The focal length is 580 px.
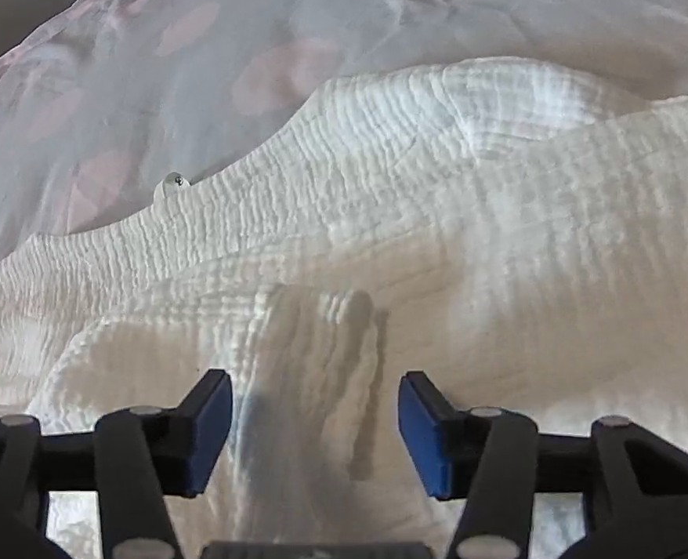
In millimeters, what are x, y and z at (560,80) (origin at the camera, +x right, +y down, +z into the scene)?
(84, -75, 207)

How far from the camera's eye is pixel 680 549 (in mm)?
55

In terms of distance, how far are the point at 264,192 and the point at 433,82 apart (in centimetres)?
9.6

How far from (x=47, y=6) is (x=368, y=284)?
5.391 feet

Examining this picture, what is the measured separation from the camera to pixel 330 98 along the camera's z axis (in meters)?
0.267

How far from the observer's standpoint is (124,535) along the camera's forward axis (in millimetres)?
61

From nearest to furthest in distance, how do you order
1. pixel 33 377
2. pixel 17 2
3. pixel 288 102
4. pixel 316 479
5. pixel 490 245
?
pixel 316 479 < pixel 490 245 < pixel 33 377 < pixel 288 102 < pixel 17 2

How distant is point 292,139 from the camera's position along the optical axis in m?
0.275

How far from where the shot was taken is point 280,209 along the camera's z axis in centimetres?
27.0

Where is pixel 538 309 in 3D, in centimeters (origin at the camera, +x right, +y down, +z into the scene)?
(5.9, 0.9, 17.3)

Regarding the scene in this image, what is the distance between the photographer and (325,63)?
32.6 centimetres

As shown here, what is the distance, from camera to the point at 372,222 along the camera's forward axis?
22.4 cm

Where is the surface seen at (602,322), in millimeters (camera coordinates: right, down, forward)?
(76, 13, 162)

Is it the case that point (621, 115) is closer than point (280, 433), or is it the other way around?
point (280, 433)

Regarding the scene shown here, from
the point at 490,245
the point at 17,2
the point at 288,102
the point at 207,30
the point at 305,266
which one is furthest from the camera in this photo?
the point at 17,2

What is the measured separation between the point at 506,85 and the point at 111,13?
564 mm

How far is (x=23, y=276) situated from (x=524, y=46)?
30.9 cm

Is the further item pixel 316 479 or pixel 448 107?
pixel 448 107

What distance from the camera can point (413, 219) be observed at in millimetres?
215

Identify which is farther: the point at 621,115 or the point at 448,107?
the point at 448,107

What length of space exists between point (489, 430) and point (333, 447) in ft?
0.215

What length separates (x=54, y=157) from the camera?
16.99 inches

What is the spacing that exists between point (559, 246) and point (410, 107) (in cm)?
9.7
